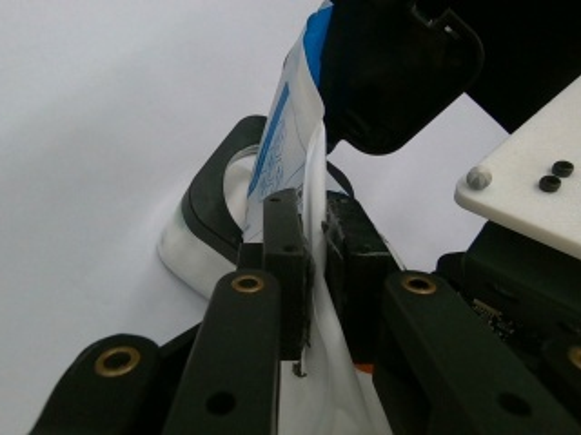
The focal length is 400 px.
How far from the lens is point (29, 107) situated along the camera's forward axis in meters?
0.227

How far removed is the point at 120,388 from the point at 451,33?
0.587 feet

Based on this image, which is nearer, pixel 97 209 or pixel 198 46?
pixel 97 209

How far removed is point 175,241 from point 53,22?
0.595 feet

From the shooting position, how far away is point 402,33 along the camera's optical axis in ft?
0.571

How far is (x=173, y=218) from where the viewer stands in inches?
8.23

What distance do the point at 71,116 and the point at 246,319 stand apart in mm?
230

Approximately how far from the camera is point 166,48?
29.2cm

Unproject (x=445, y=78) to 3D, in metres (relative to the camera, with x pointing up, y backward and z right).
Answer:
(0.062, -0.178, 0.069)

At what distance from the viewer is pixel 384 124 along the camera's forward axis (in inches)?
7.87

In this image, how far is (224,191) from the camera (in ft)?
0.577

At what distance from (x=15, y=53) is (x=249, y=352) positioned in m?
0.273

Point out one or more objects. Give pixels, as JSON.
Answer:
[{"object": "pouch", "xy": [284, 154]}]

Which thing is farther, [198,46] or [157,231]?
[198,46]

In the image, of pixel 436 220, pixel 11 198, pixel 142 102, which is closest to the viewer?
pixel 11 198

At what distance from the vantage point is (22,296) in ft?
0.626

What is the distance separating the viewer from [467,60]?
0.564 ft

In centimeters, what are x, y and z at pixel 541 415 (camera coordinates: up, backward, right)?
(-2.3, -4.8, 3.0)
